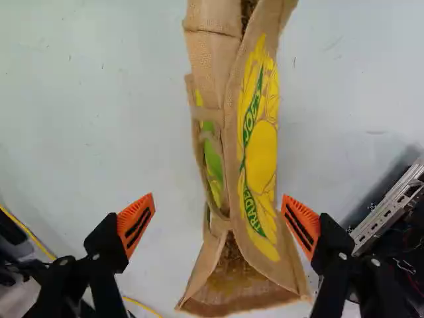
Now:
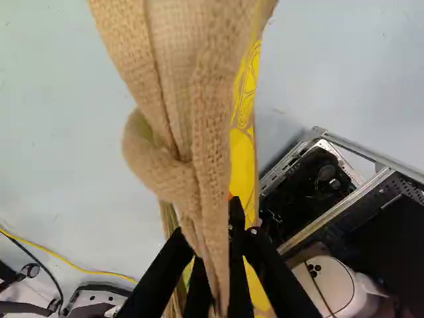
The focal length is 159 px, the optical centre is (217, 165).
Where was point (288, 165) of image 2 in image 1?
[405, 196]
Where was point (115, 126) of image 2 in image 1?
[195, 183]
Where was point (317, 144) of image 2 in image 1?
out of view
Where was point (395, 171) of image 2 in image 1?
out of view
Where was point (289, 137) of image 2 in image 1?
[393, 157]
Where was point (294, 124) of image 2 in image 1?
[398, 143]
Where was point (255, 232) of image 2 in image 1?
on the gripper
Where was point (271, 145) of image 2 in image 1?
[370, 172]
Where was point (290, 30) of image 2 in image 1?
[377, 44]
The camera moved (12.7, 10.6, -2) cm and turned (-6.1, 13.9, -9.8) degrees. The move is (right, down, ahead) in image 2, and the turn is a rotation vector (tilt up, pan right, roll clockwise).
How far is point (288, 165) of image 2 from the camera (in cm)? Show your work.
In image 1: (405, 196)
Lens distortion: too large to triangulate
Depth ≈ 53.3 cm
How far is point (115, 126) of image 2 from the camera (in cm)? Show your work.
In image 1: (195, 183)
Lens distortion: small
Without the rotation = (195, 183) rotated by (6.1, -13.9, 9.8) degrees = (152, 159)
Parallax in x = 152 - 115 = 37 px
Pixels from centre = 152 - 217 = -65 px
Depth = (focal length · move right - pixels from centre · move ahead) / parallax = (159 · 12.7 - (-65) · (-2)) / 37 = (2019.3 - 130) / 37 = 1889.3 / 37 = 51.1 cm
